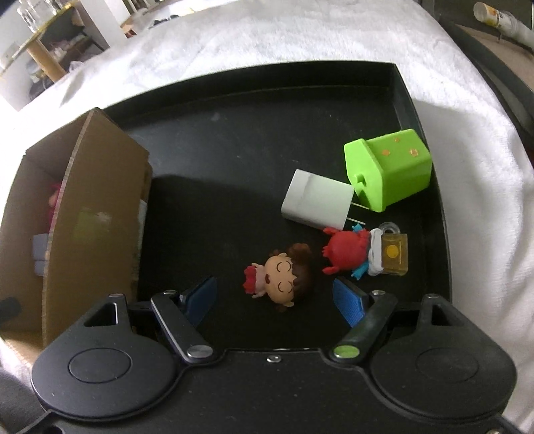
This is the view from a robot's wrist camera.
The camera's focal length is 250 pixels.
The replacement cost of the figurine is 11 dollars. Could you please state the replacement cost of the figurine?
The replacement cost of the figurine is 11 dollars.
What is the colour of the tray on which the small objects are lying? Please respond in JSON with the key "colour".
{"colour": "black"}
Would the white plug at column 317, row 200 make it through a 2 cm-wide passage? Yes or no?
no
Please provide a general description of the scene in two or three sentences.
Several small, colourful objects, including a figurine with closed eyes, lie in a shallow tray that rests on cloth. An open cardboard box stands at the left. The gripper's two jaws are visible at the bottom of the view.
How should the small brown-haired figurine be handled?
Grasp it gently by the head.
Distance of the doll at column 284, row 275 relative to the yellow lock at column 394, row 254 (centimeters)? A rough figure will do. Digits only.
7
